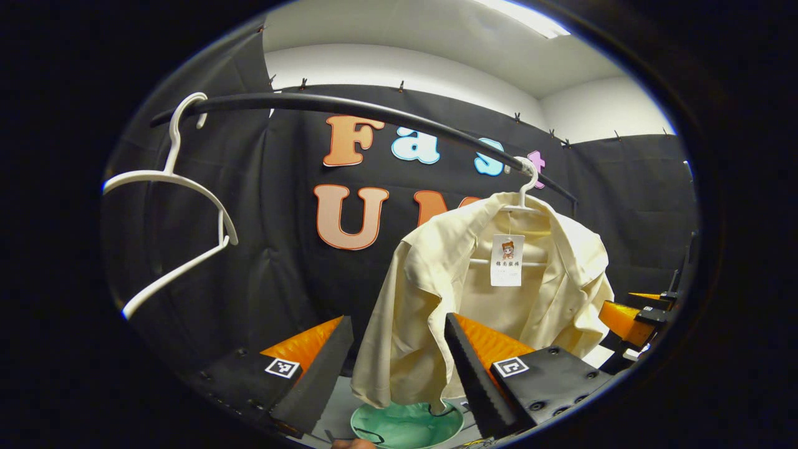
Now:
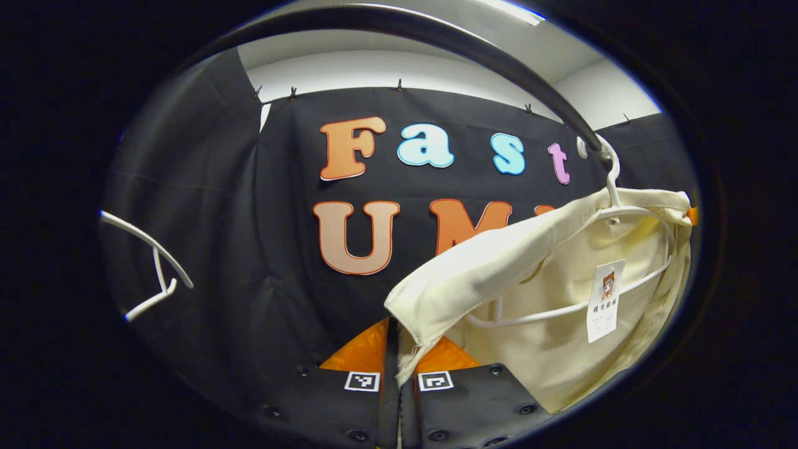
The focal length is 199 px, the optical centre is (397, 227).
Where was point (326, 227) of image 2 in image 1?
[324, 206]
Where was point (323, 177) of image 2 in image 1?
[325, 163]
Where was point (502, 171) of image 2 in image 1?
[480, 172]
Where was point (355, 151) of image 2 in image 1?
[355, 143]
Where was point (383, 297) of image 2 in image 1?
[366, 270]
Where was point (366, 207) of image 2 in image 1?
[361, 192]
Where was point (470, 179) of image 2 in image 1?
[451, 176]
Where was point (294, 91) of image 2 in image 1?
[305, 82]
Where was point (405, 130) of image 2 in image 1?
[401, 128]
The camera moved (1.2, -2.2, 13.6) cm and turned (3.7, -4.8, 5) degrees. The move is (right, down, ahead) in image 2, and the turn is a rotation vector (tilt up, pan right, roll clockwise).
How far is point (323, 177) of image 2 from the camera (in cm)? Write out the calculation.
Match in image 1: (325, 163)
Lens distortion: too large to triangulate
Depth ≈ 73.2 cm
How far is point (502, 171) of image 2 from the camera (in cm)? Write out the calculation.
Match in image 1: (480, 172)
Lens distortion: too large to triangulate
Depth ≈ 75.0 cm
